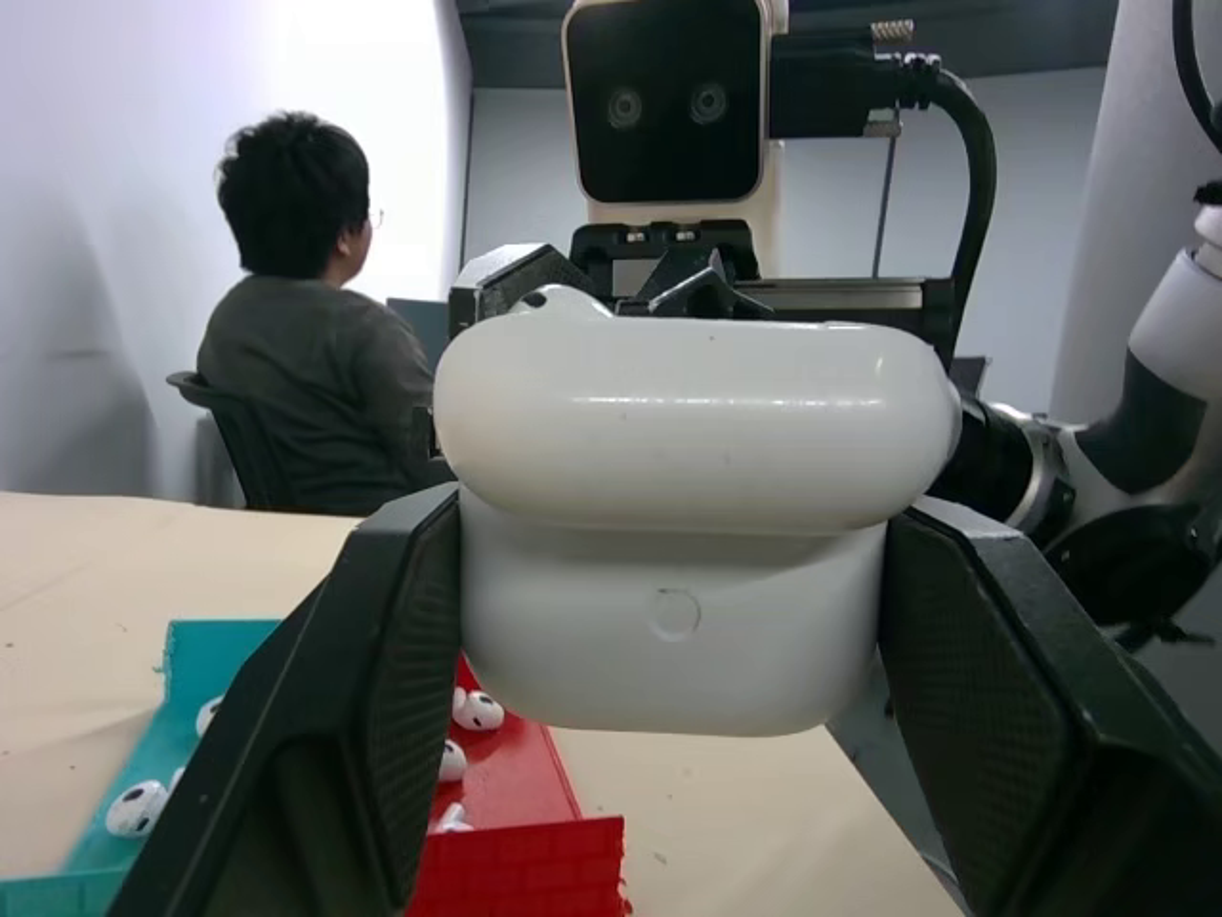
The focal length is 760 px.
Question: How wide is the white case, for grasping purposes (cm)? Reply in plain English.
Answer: The true width of the white case is 5.0 centimeters.

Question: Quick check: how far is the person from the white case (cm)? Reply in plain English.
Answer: In the real scene, the person and the white case are separated by 96.3 centimeters, point to point.

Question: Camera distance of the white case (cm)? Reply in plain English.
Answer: From the lens, the white case is about 8.5 centimeters away.

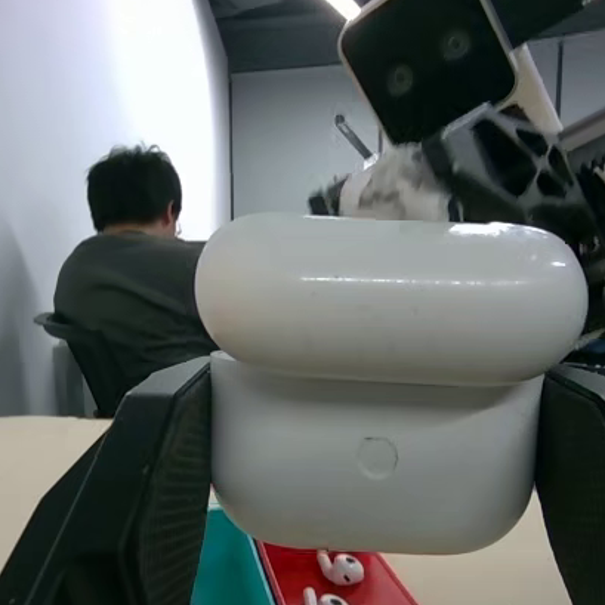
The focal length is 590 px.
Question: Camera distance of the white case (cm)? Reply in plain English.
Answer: From the lens, the white case is about 8.7 centimeters away.

